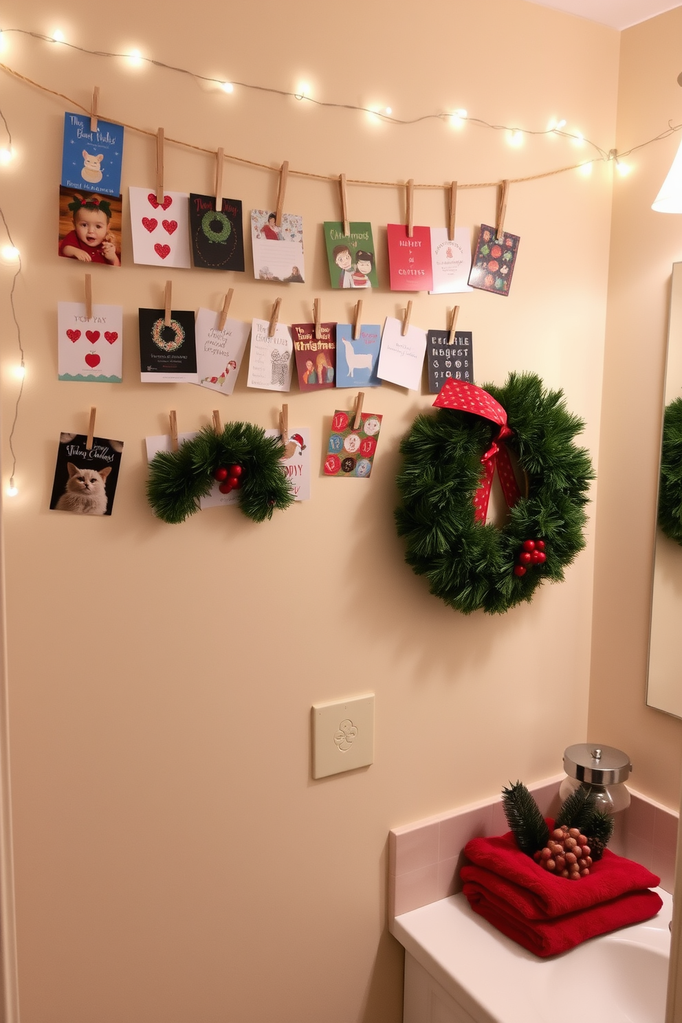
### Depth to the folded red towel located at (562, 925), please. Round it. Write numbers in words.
One hundred fifty-eight centimetres.

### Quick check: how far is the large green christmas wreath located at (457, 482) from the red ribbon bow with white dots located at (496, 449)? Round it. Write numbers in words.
Ten centimetres.

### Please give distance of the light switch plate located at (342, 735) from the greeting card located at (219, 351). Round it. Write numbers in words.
Fifty-nine centimetres.

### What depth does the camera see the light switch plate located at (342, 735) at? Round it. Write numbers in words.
One hundred sixty centimetres.

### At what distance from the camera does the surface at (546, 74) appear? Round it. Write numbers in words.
One hundred sixty-eight centimetres.

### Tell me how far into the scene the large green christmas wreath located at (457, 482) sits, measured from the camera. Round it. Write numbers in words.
One hundred fifty-six centimetres.

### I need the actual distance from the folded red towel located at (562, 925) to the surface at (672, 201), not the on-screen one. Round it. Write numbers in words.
One hundred four centimetres.

